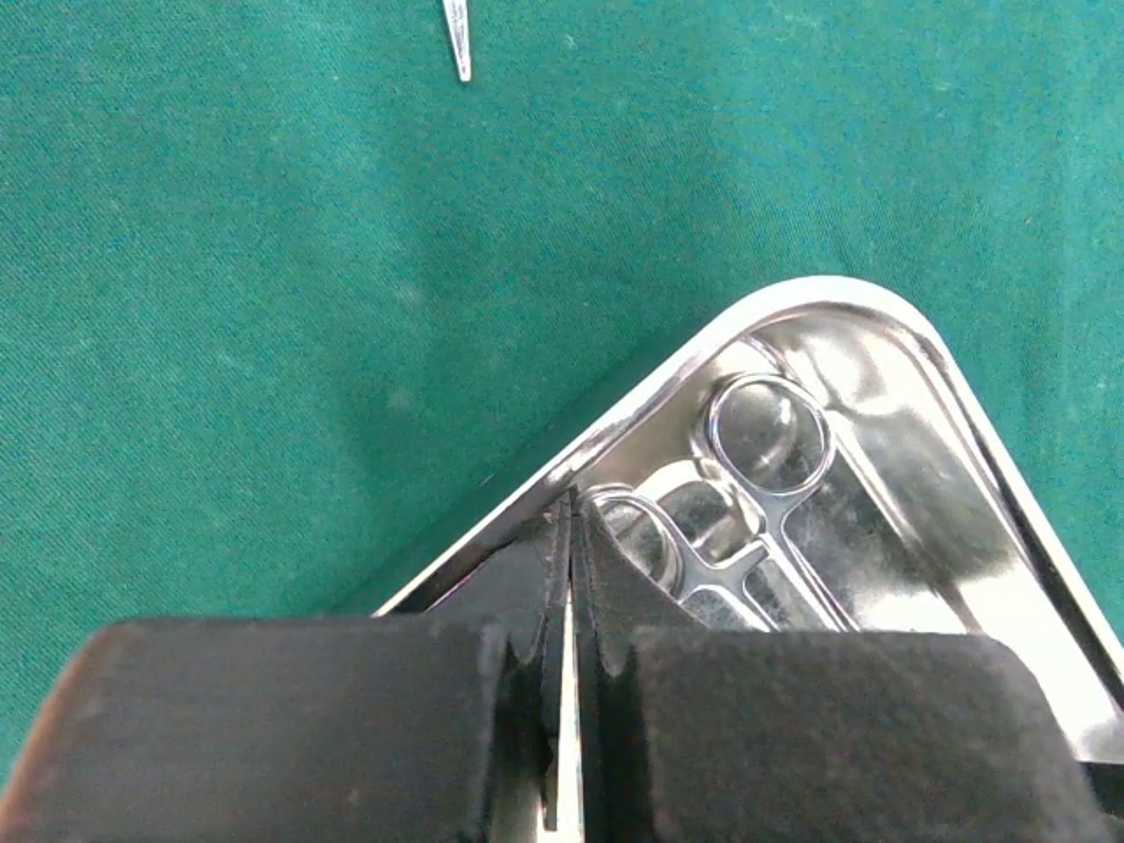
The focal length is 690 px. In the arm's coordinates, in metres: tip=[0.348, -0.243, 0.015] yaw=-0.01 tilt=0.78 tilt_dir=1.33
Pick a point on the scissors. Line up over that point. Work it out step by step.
Scissors: pixel (770, 483)
Where the gripper would land: (568, 512)
Error right in the picture: about 0.046 m
Error up in the picture: about 0.005 m
Picture right, in the arm's axes = (cos(yaw), sin(yaw)) = (cos(-0.01), sin(-0.01)) = (1.000, -0.010)
Picture up, in the arm's axes = (-sin(yaw), cos(yaw)) = (0.010, 1.000)
Move = error right * picture right + error up * picture up = 0.046 * (1.000, -0.010) + 0.005 * (0.010, 1.000) = (0.046, 0.005) m
New position = tip + move = (0.348, -0.243) + (0.046, 0.005) = (0.394, -0.238) m
Length of the move = sqrt(0.046^2 + 0.005^2) = 0.046 m
Lined up before moving (within 0.02 m)? 0.046 >= 0.02, so no
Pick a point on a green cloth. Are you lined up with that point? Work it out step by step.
Green cloth: pixel (313, 273)
Where the gripper would land: (568, 512)
Error right in the picture: about -0.051 m
Error up in the picture: about 0.048 m
Picture right, in the arm's axes = (cos(yaw), sin(yaw)) = (cos(-0.01), sin(-0.01)) = (1.000, -0.010)
Picture up, in the arm's axes = (-sin(yaw), cos(yaw)) = (0.010, 1.000)
Move = error right * picture right + error up * picture up = -0.051 * (1.000, -0.010) + 0.048 * (0.010, 1.000) = (-0.051, 0.049) m
New position = tip + move = (0.348, -0.243) + (-0.051, 0.049) = (0.297, -0.194) m
Length of the move = sqrt((-0.051)^2 + 0.049^2) = 0.071 m
Lined up (within 0.02 m)? 0.071 >= 0.02, so no
